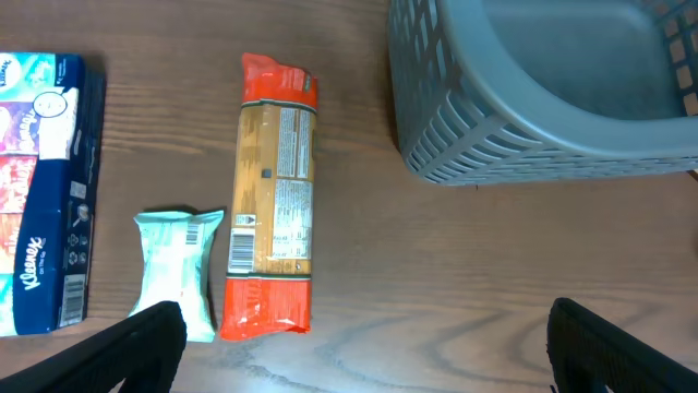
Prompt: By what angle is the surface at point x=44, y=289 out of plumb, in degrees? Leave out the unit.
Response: 83

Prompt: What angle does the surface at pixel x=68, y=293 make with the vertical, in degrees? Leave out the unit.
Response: 1

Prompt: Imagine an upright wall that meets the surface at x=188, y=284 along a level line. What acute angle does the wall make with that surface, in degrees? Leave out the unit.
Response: 77

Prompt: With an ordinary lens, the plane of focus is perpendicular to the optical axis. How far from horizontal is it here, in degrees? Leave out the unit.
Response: 12

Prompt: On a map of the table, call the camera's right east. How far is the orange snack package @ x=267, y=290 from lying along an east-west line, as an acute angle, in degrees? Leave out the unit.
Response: 89

